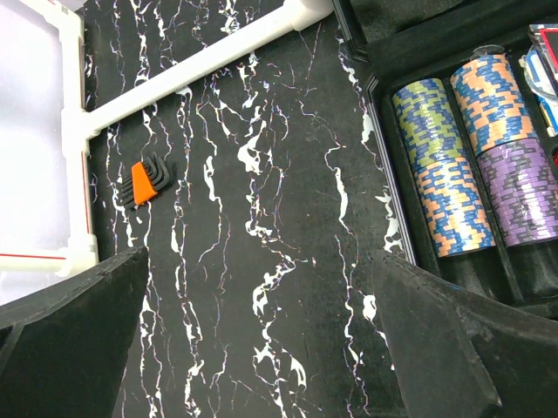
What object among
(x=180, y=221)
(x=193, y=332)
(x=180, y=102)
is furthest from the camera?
(x=180, y=102)

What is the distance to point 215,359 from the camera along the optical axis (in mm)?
378

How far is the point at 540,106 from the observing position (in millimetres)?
274

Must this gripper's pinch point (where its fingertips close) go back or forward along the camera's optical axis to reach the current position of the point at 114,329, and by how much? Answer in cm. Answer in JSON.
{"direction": "back", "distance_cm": 3.3}

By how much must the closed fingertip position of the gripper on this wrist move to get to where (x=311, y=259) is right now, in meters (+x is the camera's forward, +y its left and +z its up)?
(0.205, -0.038, -0.028)

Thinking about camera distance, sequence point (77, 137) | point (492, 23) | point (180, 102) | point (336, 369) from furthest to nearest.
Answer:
point (77, 137) → point (180, 102) → point (336, 369) → point (492, 23)

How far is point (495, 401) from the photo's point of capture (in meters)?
0.072

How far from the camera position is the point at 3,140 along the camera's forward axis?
0.454 m

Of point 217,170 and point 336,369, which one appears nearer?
point 336,369

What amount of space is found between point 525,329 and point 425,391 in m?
0.042

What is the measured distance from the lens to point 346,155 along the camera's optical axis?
14.05 inches

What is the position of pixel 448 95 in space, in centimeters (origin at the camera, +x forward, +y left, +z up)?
(29.8, -13.2, 8.8)

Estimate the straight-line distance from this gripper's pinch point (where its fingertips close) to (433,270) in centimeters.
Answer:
17.6

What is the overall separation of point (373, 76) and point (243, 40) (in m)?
0.174

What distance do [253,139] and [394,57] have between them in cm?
16.7

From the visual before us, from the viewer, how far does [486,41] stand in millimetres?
282

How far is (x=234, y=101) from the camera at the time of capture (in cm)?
42.4

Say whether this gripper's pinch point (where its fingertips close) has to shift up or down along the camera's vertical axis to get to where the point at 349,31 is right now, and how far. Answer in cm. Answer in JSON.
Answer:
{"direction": "up", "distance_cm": 15.5}

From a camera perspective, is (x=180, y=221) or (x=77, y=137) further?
(x=77, y=137)

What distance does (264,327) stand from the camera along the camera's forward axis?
14.24 inches

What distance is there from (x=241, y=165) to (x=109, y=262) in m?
0.291

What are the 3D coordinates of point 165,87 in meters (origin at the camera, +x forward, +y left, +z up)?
(0.453, 0.139, 0.148)

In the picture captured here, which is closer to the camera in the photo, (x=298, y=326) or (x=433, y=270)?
(x=433, y=270)

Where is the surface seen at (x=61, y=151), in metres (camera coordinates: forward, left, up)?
(0.520, 0.308, 0.082)

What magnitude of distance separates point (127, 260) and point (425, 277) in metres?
0.097

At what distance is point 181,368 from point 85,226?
0.216 meters

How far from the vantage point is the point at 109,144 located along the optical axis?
1.647ft
